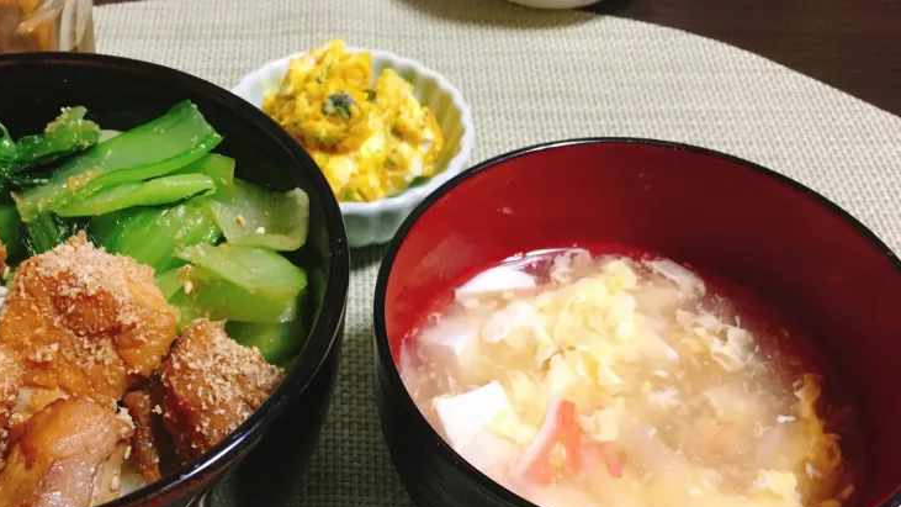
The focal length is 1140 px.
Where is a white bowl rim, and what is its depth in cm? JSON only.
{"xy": [432, 181], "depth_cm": 36.2}
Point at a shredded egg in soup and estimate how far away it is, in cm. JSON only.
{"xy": [634, 402], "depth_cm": 27.9}
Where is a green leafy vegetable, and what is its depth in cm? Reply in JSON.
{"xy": [137, 195], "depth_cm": 27.7}
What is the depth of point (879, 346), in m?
0.273
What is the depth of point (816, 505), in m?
0.261
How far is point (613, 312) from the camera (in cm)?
29.5
